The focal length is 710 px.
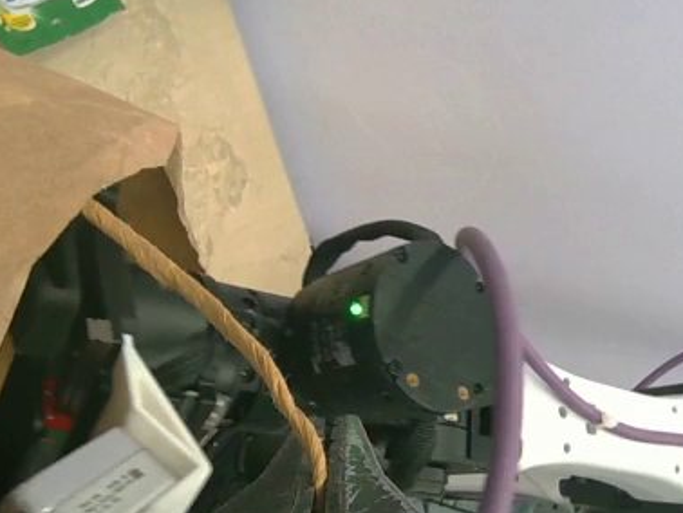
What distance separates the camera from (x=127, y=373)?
0.195 m

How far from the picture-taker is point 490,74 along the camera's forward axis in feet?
2.433

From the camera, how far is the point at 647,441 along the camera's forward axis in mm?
374

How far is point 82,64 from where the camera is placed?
1.947ft

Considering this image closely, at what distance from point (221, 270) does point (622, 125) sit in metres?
0.429

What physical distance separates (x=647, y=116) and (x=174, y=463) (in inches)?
25.25

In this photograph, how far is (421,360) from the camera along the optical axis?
0.695 feet

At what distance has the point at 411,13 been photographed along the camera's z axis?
0.750 meters

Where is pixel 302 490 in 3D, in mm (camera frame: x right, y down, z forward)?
(-6, 33, 98)

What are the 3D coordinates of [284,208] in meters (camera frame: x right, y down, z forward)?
(-0.066, -0.054, 0.831)

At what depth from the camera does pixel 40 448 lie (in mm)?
196

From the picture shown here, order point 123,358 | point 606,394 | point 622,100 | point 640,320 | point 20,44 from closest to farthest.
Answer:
point 123,358
point 606,394
point 20,44
point 622,100
point 640,320

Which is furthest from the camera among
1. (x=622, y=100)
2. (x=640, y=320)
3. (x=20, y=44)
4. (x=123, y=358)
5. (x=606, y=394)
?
(x=640, y=320)

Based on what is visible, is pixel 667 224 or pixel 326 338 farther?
pixel 667 224

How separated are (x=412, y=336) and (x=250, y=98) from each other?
0.631 m

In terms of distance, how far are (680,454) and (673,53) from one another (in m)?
0.425

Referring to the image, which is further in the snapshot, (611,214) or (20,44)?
(611,214)

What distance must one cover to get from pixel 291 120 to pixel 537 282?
1.147 feet

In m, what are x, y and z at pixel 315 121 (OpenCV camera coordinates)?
(-0.030, -0.158, 0.848)

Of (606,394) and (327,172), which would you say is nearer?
(606,394)

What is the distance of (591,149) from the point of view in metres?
0.727

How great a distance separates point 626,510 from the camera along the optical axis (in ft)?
1.463

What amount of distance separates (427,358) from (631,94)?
574mm
